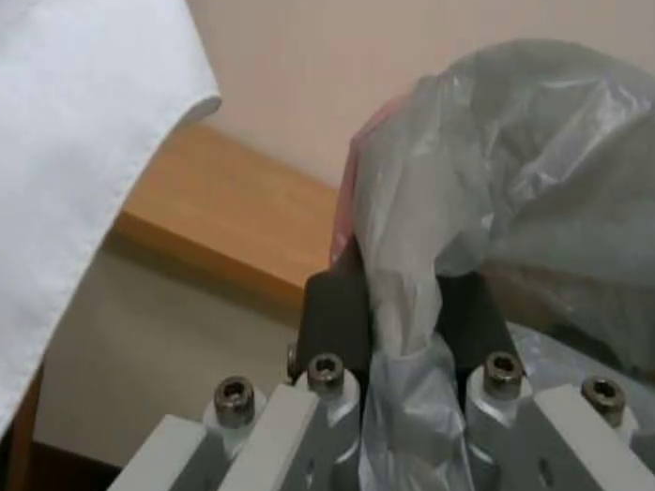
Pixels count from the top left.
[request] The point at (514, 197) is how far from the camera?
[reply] 125 mm.
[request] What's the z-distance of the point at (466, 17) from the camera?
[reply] 620 mm.
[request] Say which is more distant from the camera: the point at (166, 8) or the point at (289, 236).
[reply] The point at (289, 236).
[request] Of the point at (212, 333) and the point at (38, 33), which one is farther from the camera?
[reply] The point at (212, 333).
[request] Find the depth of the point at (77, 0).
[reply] 75 mm.
